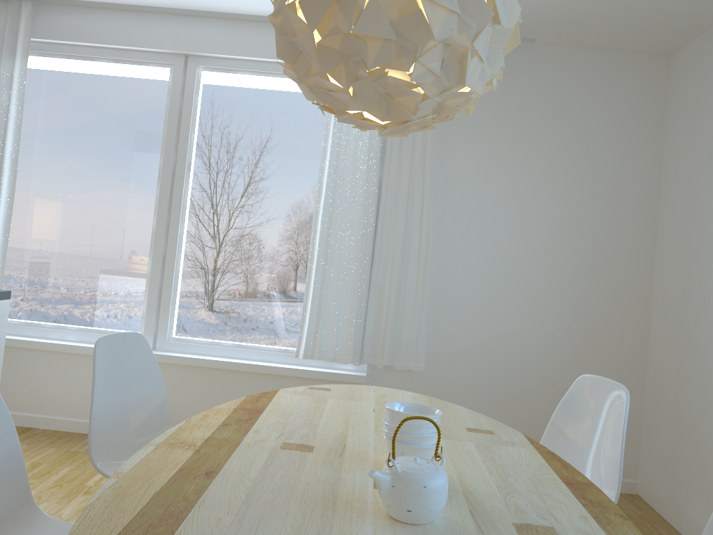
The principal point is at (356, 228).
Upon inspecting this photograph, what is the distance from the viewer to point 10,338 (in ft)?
12.6

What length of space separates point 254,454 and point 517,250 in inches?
102

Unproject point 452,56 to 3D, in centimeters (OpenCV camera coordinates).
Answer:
(22, -38, 138)

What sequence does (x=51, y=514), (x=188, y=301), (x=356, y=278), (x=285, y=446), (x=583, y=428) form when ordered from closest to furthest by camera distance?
(x=285, y=446) < (x=583, y=428) < (x=51, y=514) < (x=356, y=278) < (x=188, y=301)

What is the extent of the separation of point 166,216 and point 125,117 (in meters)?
0.72

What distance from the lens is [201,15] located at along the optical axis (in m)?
3.96

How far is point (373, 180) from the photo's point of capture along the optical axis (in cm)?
378

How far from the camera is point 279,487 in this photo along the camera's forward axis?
1400 millimetres

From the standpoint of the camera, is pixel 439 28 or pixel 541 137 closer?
pixel 439 28

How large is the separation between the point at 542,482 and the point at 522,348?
2.25m

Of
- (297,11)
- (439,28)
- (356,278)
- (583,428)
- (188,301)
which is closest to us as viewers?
(439,28)

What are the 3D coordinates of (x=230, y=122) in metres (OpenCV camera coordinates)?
(-0.82, -0.69, 4.02)

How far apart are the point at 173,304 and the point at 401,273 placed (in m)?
1.48

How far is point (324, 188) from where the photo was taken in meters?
3.81

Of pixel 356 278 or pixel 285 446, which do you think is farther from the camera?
pixel 356 278

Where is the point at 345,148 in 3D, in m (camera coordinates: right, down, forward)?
(-0.07, -0.50, 3.80)

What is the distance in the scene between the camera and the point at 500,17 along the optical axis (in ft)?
4.53

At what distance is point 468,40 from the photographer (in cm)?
135

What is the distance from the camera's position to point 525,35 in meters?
3.76

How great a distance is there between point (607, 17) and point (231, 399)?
313 centimetres

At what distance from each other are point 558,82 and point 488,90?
2522 millimetres

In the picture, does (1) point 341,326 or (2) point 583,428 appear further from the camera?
(1) point 341,326

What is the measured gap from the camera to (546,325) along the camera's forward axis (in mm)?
3799
